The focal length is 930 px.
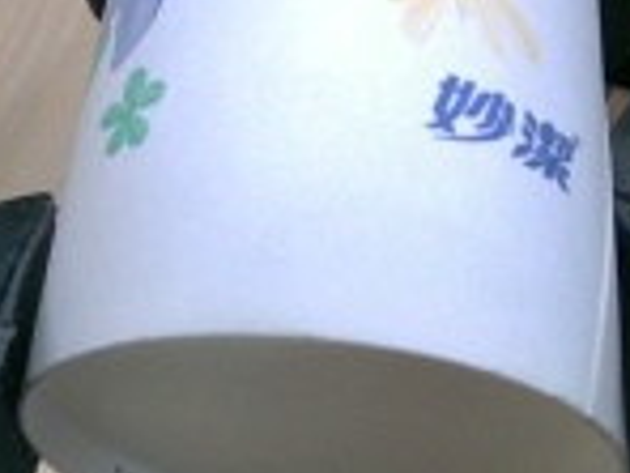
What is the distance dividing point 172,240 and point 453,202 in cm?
2.1

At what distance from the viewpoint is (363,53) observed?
7.3cm

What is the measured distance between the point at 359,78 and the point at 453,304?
0.019m

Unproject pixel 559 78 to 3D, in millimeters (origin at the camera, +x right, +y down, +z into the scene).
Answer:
(21, -14, 81)

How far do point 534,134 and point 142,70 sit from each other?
3.3 cm

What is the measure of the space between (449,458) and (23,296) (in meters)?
0.039

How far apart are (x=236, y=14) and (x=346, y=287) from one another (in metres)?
0.026

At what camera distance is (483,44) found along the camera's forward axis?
7.7 centimetres

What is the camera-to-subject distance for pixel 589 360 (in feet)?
0.239

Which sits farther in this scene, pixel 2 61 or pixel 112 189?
pixel 2 61

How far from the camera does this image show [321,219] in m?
0.067

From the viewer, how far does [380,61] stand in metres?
0.073

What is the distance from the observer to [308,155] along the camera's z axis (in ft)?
0.228

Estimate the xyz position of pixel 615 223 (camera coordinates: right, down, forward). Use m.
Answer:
(0.028, -0.001, 0.091)

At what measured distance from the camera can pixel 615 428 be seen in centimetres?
7.4

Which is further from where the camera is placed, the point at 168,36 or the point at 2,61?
the point at 2,61

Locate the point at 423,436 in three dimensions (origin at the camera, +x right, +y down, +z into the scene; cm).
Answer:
(0.8, 1.6, 7.6)

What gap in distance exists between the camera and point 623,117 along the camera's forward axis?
5.735 ft

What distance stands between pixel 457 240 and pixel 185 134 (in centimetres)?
2.3

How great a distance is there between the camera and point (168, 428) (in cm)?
7.9
